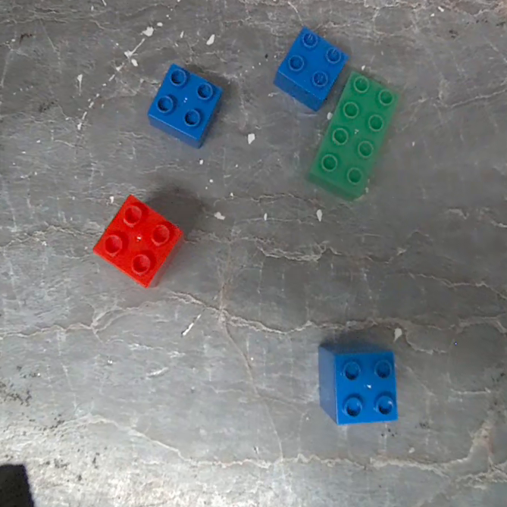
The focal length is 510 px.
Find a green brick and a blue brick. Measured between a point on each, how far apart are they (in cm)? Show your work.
Green brick: at (366, 107), depth ≈ 29.7 cm
Blue brick: at (184, 107), depth ≈ 28.3 cm
Gap in the image plane ≈ 10.3 cm
Depth gap = 29.7 − 28.3 = 1.4 cm
Distance = √(gap in the image plane² + depth gap²) = √(10.3² + 1.4²) = 10.4 cm
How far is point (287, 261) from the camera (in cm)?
29.8
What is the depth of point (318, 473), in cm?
28.4
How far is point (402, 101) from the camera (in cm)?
32.2
